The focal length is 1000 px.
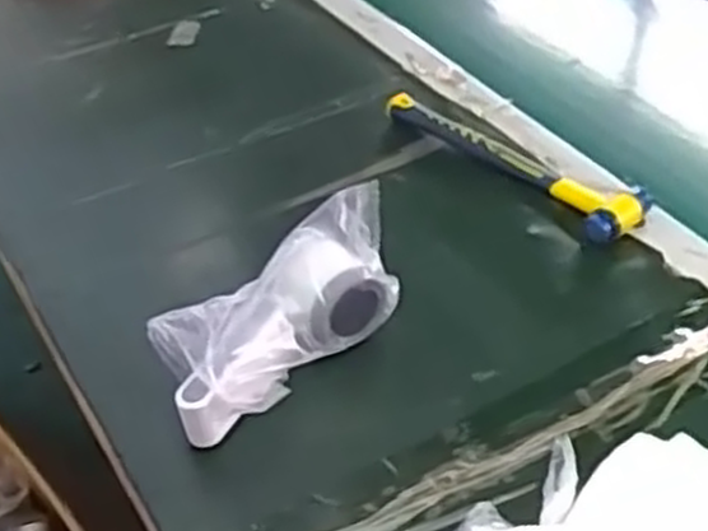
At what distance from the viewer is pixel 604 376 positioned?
63.3 centimetres

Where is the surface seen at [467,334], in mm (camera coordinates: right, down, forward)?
(77, 47, 675)

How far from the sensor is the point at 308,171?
2.742ft

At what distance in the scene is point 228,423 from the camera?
0.597 m

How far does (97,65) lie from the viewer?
988 millimetres

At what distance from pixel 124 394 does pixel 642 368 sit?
1.156ft

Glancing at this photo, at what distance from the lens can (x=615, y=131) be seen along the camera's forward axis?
221.7cm

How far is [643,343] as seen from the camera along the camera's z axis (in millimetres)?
654

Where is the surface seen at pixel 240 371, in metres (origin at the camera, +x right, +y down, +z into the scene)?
(-0.068, 0.064, 0.594)

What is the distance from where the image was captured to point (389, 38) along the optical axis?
3.273 ft

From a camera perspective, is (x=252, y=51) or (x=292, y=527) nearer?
(x=292, y=527)

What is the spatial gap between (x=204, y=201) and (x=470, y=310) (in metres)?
0.245

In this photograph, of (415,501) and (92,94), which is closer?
(415,501)

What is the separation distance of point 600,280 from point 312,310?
0.700 feet

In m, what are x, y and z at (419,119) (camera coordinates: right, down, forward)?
(0.056, -0.124, 0.861)

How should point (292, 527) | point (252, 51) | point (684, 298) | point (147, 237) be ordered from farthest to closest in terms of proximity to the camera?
point (252, 51) > point (147, 237) > point (684, 298) > point (292, 527)

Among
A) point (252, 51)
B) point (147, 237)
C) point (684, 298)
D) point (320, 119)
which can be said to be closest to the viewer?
point (684, 298)

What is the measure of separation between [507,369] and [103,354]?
0.292m

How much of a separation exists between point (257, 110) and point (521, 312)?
0.343 meters

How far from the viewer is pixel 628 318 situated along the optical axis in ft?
2.210

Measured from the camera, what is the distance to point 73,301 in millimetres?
749

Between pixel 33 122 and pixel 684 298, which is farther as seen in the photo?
pixel 33 122

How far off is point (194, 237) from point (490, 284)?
0.236m
